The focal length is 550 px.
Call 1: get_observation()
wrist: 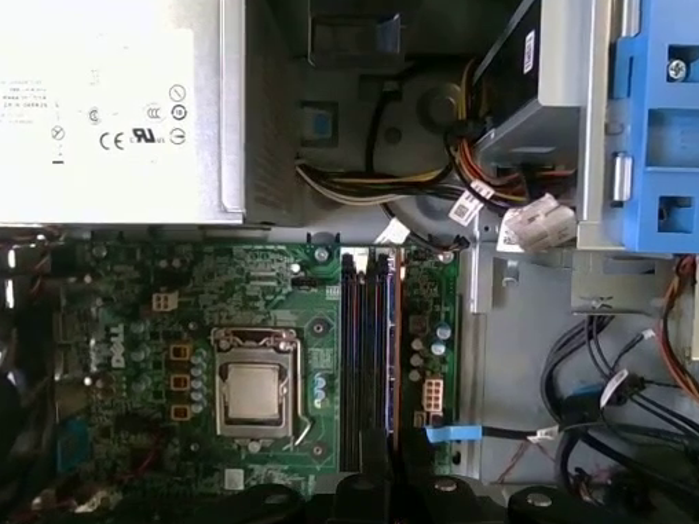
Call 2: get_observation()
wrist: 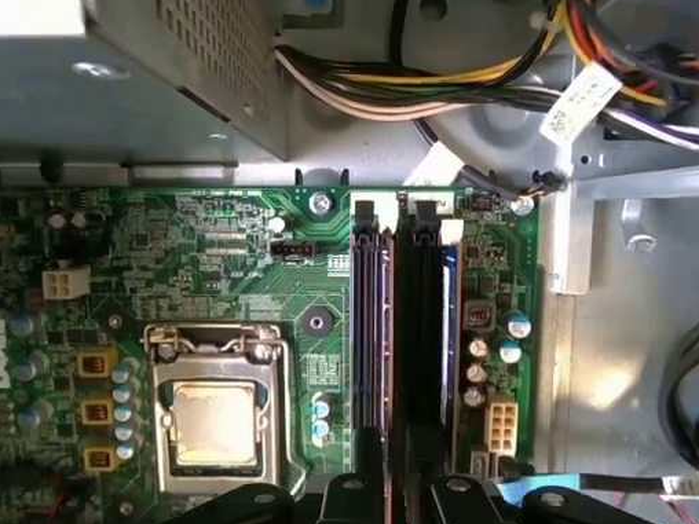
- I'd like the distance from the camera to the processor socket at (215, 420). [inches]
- Approx. 7.8 inches
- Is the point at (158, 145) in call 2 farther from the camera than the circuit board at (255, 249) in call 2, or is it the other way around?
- The circuit board at (255, 249) in call 2
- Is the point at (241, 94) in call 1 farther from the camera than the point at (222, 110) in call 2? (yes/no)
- Yes
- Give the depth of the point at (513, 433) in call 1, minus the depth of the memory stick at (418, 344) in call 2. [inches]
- 5.1 inches
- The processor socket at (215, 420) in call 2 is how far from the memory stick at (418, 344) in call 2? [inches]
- Approx. 3.2 inches
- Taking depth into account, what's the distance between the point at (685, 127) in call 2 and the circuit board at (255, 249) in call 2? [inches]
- Approx. 5.9 inches
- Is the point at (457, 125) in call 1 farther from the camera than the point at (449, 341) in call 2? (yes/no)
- Yes
